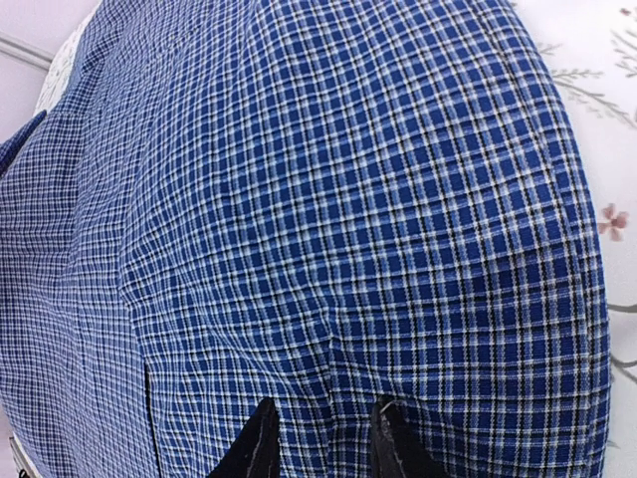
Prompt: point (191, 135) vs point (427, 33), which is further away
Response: Point (191, 135) is farther.

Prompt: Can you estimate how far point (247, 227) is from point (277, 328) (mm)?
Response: I'd say 36 mm.

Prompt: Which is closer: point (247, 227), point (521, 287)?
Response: Point (521, 287) is in front.

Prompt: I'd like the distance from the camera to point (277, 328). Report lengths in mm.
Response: That's 109 mm.

